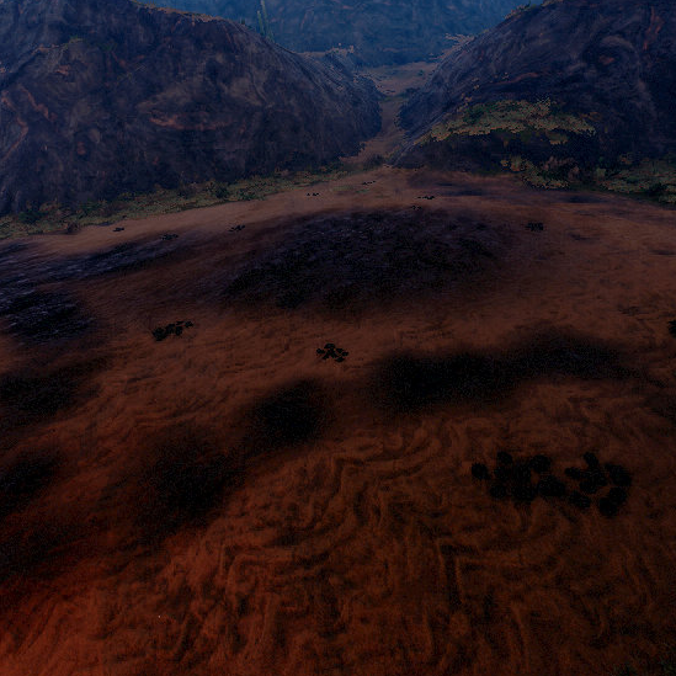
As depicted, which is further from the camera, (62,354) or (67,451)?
(62,354)

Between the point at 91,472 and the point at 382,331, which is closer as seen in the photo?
the point at 91,472

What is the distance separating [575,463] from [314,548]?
2.88m

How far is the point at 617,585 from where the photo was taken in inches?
134

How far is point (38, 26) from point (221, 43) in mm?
13847

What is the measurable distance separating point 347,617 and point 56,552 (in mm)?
3084

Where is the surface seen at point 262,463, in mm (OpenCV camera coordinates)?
(-881, 1442, 4620)

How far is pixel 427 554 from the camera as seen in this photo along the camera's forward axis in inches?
144

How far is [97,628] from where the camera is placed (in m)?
3.45

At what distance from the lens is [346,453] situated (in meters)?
4.64

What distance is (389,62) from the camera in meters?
45.5

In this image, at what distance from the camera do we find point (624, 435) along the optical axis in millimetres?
4722

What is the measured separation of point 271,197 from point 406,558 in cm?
1832

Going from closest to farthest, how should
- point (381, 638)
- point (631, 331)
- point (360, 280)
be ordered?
1. point (381, 638)
2. point (631, 331)
3. point (360, 280)

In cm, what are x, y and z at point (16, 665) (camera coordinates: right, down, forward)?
(-261, 265, 324)

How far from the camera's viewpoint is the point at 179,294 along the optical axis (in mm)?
9610

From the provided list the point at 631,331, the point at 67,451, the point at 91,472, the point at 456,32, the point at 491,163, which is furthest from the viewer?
the point at 456,32

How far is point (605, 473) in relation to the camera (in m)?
4.29

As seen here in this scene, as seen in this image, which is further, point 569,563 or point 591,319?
point 591,319

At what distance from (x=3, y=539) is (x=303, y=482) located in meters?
3.28

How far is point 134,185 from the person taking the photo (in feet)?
71.4

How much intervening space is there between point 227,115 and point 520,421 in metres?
25.7

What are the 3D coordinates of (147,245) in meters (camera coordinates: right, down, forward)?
(-6.85, -3.34, 13.71)
